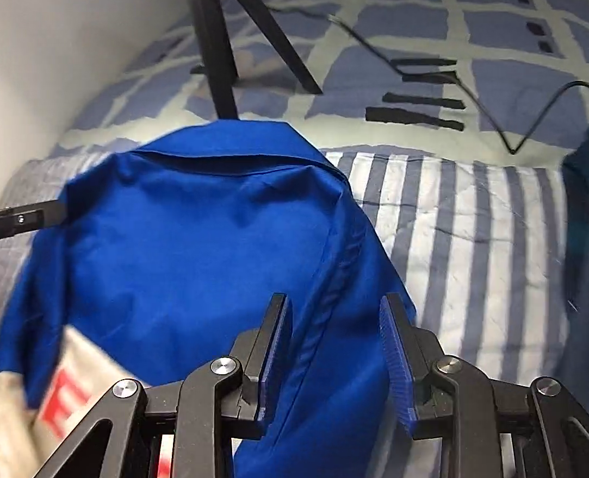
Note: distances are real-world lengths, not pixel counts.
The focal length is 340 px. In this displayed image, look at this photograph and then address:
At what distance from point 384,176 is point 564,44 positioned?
32.6 cm

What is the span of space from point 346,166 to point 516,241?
117 millimetres

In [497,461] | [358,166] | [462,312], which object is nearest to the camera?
[497,461]

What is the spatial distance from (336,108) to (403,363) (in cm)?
24.4

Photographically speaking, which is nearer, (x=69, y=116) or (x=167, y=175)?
(x=167, y=175)

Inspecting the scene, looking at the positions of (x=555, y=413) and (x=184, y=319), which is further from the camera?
(x=184, y=319)

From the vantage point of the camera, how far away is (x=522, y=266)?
0.147 meters

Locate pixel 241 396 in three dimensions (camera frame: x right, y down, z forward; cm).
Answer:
(-1.3, 3.8, 7.3)

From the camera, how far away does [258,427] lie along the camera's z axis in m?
0.066

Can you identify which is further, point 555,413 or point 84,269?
point 84,269

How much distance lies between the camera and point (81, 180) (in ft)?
0.790

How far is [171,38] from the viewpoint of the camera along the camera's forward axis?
537 millimetres

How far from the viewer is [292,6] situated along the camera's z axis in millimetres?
439

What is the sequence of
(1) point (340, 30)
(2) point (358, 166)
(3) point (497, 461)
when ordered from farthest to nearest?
(1) point (340, 30)
(2) point (358, 166)
(3) point (497, 461)

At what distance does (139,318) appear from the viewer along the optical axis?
7.53 inches

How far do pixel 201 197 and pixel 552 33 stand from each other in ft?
1.462

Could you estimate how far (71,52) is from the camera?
0.433 m

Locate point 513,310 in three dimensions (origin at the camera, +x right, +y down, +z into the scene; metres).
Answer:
(0.109, 0.039, 0.140)

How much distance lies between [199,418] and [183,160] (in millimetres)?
193

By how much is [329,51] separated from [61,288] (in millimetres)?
352

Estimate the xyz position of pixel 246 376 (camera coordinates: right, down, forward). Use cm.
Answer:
(-1.3, 3.4, 7.7)

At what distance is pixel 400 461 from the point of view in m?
0.127

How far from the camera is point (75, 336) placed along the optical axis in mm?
202
